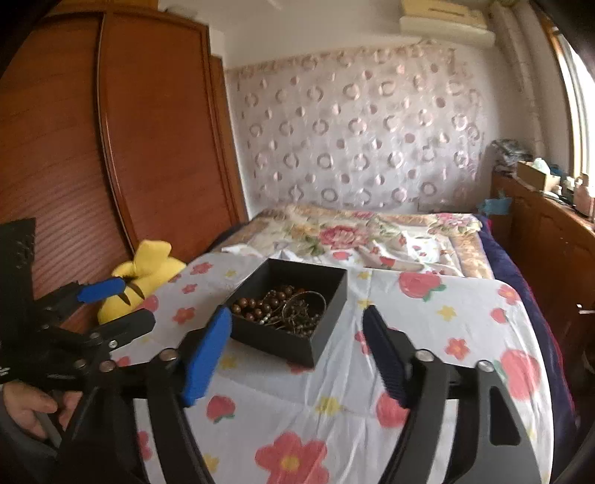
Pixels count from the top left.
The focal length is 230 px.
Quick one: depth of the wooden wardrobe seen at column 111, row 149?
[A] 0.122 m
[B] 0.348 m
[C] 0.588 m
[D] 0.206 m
C
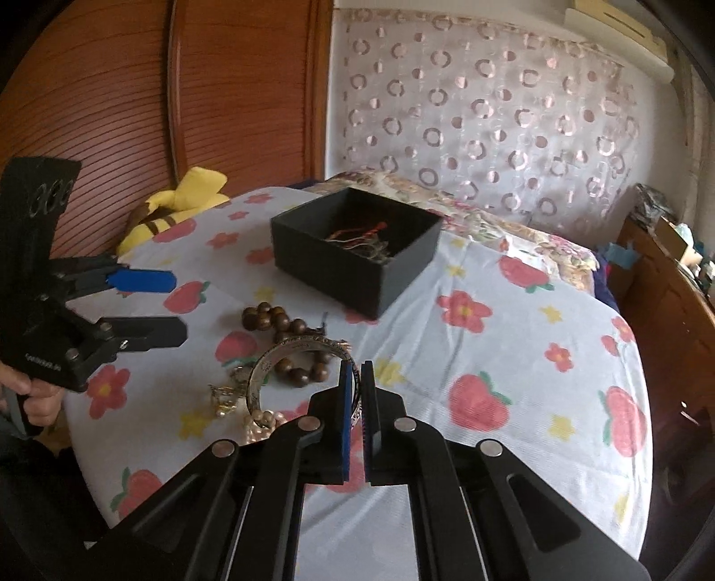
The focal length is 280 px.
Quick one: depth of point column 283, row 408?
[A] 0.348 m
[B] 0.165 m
B
